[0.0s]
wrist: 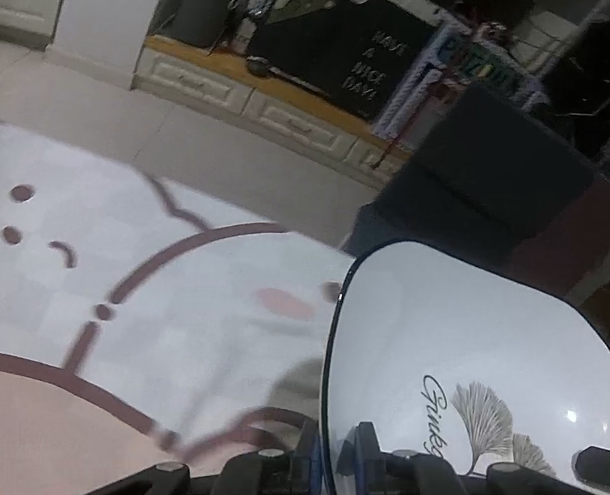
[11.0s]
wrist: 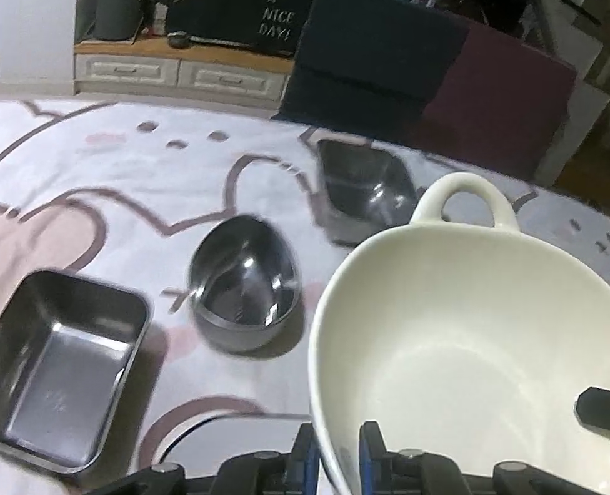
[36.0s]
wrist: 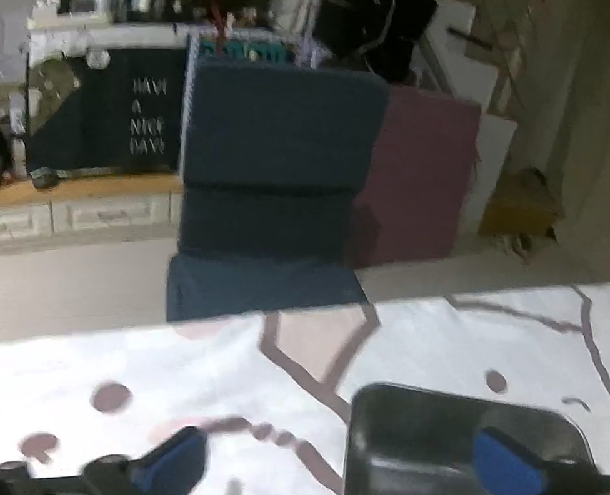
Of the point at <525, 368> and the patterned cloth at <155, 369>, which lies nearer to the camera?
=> Looks like the patterned cloth at <155, 369>.
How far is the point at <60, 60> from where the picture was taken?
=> Around 1.47 meters.
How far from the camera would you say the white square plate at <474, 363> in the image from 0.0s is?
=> Its depth is about 0.20 meters.
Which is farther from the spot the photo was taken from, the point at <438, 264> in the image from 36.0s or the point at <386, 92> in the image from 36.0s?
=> The point at <438, 264> in the image from 36.0s is further away.
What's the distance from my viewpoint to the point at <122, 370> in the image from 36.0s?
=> Maybe 0.27 meters.
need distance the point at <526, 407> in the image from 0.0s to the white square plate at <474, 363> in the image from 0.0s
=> They're about 0.04 meters apart.
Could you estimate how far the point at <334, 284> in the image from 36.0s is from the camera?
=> That's 1.01 meters.
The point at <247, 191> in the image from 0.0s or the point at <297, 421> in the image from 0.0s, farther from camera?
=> The point at <247, 191> in the image from 0.0s is further.
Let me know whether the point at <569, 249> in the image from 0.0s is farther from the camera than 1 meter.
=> Yes
